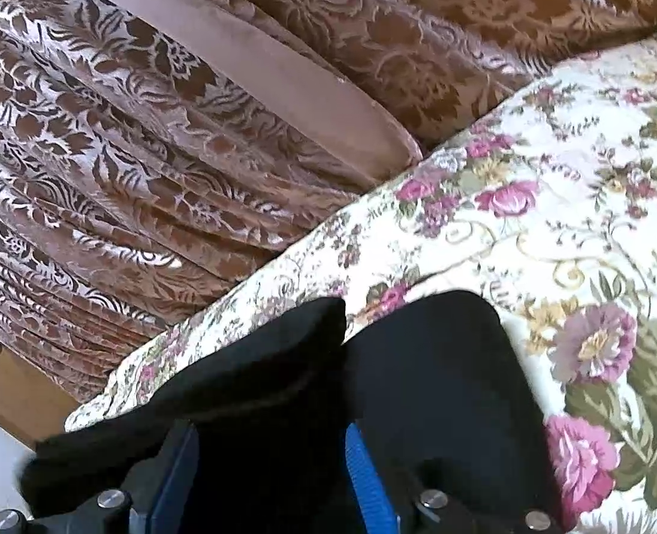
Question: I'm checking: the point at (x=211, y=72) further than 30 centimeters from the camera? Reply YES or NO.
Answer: YES

